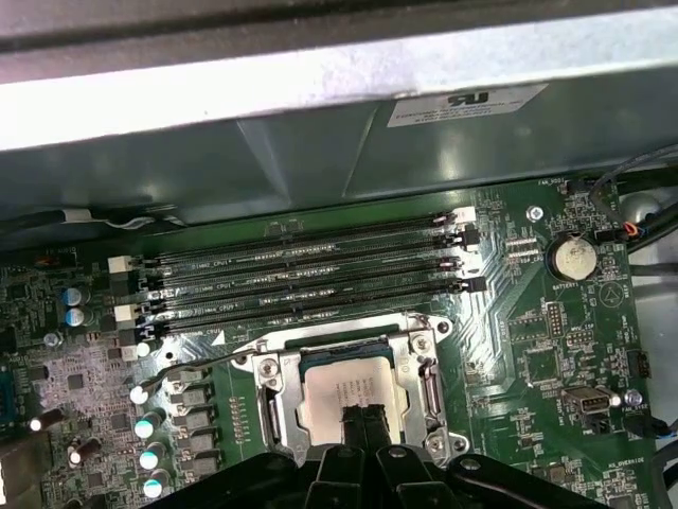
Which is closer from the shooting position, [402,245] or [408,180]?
[408,180]

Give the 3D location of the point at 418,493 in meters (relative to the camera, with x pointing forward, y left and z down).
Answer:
(0.091, -0.018, 0.051)

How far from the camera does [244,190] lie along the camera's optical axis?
146mm

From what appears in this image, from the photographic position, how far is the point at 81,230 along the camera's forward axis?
0.556 ft

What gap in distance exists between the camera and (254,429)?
191mm

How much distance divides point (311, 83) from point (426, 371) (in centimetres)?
16.6

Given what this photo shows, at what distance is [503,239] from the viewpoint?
19.9 cm

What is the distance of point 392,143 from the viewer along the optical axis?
109 mm

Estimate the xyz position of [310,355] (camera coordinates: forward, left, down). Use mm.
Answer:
(188, 12, 43)

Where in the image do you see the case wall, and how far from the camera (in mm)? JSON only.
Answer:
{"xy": [318, 160], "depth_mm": 117}

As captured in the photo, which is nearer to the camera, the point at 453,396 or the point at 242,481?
the point at 242,481

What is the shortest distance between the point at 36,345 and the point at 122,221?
7.7 centimetres

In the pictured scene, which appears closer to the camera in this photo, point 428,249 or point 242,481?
point 242,481

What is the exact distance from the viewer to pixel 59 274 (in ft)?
0.618

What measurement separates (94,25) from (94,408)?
0.191 meters

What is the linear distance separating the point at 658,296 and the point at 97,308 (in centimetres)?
27.8

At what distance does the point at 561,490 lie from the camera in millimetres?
94

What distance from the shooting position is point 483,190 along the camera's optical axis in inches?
7.84
